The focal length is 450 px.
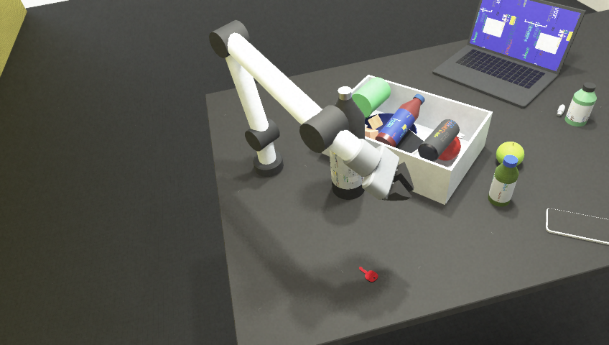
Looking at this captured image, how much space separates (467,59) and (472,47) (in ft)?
0.29

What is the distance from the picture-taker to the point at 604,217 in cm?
106.1

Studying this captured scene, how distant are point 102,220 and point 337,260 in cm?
189.1

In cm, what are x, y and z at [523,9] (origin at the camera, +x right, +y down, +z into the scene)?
(71.4, -53.1, 146.9)

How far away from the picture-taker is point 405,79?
5.073 feet

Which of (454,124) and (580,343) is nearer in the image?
(454,124)

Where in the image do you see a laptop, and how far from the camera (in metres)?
[514, 49], 1.531 metres

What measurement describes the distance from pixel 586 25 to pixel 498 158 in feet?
2.94

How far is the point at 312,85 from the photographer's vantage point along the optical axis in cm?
157.6

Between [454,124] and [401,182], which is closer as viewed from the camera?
[401,182]

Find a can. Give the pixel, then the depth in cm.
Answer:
(439, 140), 110.3 cm

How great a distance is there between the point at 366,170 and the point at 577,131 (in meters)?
0.79

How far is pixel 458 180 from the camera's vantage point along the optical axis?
115.5cm

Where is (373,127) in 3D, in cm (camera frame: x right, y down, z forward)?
(18.7, -12.1, 121.6)

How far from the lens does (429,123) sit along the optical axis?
1333mm

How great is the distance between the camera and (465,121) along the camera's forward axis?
1.25 meters

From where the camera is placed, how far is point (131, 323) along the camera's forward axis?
2033 millimetres

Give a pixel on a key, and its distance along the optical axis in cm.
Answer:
(370,275), 100.6 cm

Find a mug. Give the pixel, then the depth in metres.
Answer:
[372, 95], 1.239 metres

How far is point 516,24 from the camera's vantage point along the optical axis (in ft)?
4.92

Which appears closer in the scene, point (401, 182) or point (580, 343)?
point (401, 182)
